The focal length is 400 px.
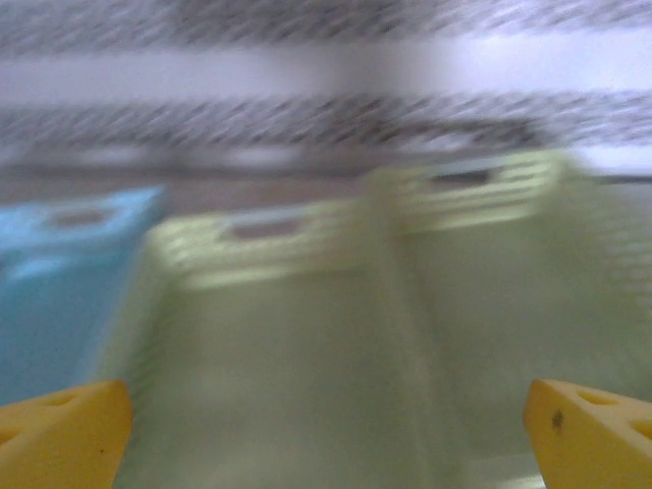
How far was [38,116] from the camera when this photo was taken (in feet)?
1.964

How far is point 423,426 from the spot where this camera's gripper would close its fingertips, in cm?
23.0

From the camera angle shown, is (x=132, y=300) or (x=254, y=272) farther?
(x=254, y=272)

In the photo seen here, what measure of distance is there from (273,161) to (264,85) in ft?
0.361

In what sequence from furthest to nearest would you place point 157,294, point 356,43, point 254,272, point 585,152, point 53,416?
point 585,152
point 356,43
point 254,272
point 157,294
point 53,416

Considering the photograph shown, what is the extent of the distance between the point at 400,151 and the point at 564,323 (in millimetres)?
299

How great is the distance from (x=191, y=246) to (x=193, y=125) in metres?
0.245

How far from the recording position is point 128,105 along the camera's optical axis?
1.849ft

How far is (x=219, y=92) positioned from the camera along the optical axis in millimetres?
529

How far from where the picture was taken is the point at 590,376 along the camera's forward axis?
0.307 meters

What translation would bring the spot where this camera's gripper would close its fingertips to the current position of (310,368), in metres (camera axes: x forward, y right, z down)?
(0.243, -0.014, 0.065)

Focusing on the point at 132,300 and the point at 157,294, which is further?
the point at 157,294

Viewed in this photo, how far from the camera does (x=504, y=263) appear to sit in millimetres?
401

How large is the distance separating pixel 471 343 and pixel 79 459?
316 mm

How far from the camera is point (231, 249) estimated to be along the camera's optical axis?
41.4 cm

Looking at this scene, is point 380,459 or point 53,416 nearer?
point 53,416

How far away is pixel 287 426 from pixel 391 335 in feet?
0.380

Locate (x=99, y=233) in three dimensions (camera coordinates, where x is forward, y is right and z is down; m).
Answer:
(0.447, -0.255, -0.017)

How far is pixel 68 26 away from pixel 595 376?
0.684 m

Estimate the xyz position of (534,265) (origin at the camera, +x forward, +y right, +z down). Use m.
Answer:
(0.395, 0.206, 0.016)

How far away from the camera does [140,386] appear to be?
33.9 cm

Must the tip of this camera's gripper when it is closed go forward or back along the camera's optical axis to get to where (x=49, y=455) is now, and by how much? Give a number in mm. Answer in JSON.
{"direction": "back", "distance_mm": 26}

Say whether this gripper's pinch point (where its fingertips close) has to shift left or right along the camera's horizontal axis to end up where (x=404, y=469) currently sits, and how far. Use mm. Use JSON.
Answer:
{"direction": "right", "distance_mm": 53}

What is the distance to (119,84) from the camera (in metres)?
0.543

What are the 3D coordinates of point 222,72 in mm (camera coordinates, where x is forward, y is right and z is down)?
(511, -133, -226)

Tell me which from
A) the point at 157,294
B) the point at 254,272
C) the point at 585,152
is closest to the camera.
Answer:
the point at 157,294

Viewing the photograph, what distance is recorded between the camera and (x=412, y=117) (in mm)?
510
